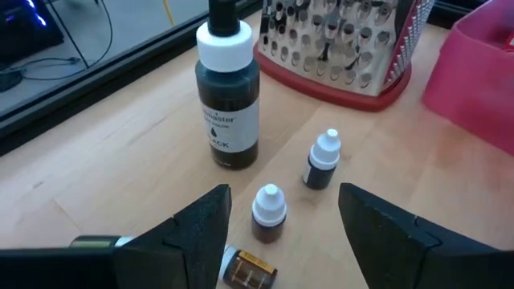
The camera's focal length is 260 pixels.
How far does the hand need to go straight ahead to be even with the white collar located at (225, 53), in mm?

30

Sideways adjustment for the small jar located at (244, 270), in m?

left 0.017

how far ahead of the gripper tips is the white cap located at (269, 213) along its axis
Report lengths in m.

0.012

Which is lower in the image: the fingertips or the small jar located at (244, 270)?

the small jar located at (244, 270)

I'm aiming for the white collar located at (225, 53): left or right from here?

left

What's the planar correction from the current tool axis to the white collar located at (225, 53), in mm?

left 26 and up 55

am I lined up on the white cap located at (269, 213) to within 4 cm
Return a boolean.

true

